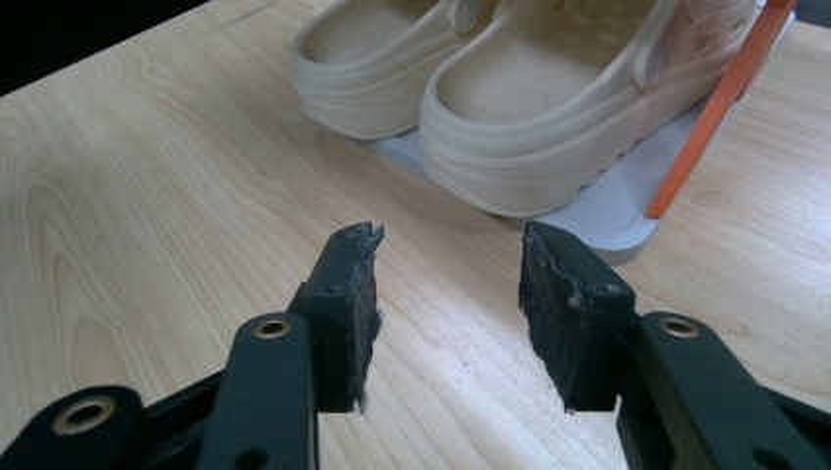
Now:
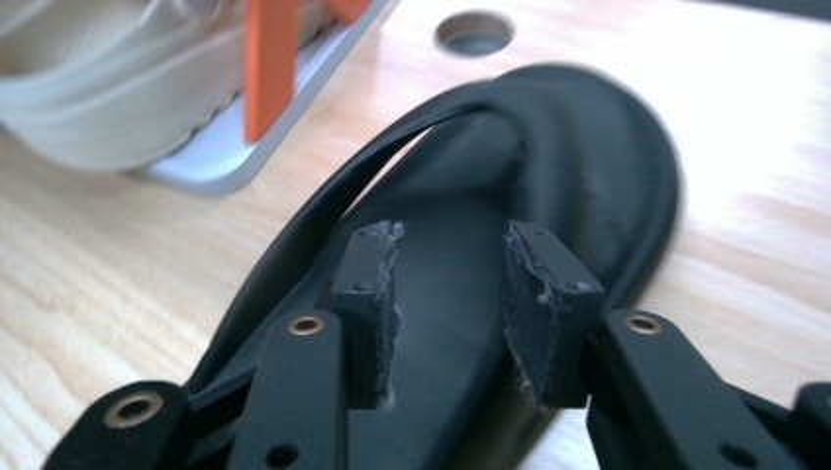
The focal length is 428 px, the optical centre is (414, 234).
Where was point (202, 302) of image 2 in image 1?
hidden
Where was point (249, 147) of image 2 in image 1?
[650, 223]
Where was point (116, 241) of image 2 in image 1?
[494, 288]
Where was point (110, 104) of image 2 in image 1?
[552, 157]
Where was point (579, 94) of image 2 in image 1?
out of view
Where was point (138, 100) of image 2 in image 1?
[571, 156]
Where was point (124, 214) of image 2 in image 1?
[496, 259]
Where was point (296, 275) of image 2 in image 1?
hidden
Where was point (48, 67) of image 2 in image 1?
[463, 103]
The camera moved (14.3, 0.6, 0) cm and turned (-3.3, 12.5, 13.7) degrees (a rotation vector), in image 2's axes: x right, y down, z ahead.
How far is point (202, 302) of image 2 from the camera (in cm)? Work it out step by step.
In image 1: hidden, so can't triangulate
Depth ≈ 18.5 cm
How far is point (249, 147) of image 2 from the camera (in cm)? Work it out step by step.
In image 1: (650, 223)
Lens distortion: small
Corrected for the turn = (650, 223) rotated by (3.3, -12.5, -13.7) degrees = (530, 160)
Shift in x = 530 - 249 = 281 px
Pixels from centre = 530 - 414 = 116 px
Depth = (focal length · move right - pixels from centre · move ahead) / shift = (428 · 14.3 - 116 · 0) / 281 = (6120.4 - 0) / 281 = 6120.4 / 281 = 21.8 cm
